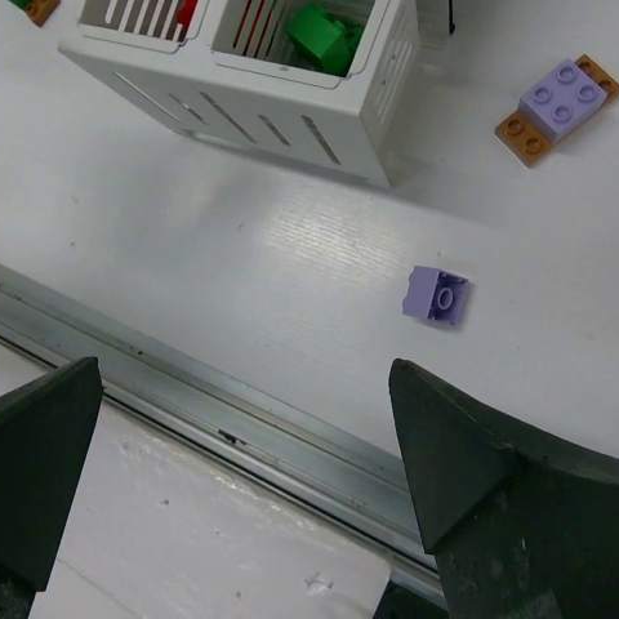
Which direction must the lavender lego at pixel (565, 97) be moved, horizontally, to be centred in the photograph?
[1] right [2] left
[2] left
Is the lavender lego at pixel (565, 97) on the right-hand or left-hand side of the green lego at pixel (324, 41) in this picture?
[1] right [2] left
[1] right
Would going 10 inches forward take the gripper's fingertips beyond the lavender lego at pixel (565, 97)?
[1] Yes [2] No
[1] Yes
